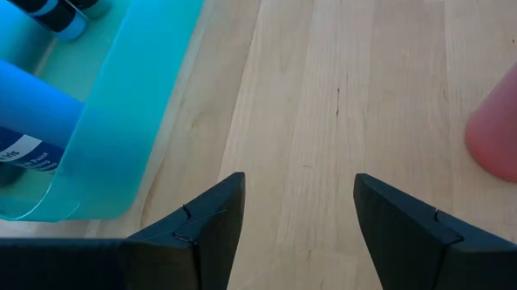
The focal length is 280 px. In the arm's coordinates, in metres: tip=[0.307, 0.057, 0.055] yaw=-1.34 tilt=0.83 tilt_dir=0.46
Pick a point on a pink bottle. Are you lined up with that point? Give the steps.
Pink bottle: at (513, 125)
Where the gripper would land, going straight down: (317, 214)
Error right in the picture ≈ 0.091 m
Error up in the picture ≈ 0.025 m
Picture right, in the arm's axes = (cos(yaw), sin(yaw)) = (cos(-1.34), sin(-1.34)) = (0.229, -0.973)
Picture up, in the arm's axes = (-sin(yaw), cos(yaw)) = (0.973, 0.229)
Move = error right * picture right + error up * picture up = 0.091 * (0.229, -0.973) + 0.025 * (0.973, 0.229) = (0.045, -0.083) m
Goal = tip + move = (0.307, 0.057) + (0.045, -0.083) = (0.352, -0.026) m
Length of the move = sqrt(0.045^2 + (-0.083)^2) = 0.094 m
Lined up (within 0.02 m)? 0.094 >= 0.02, so no
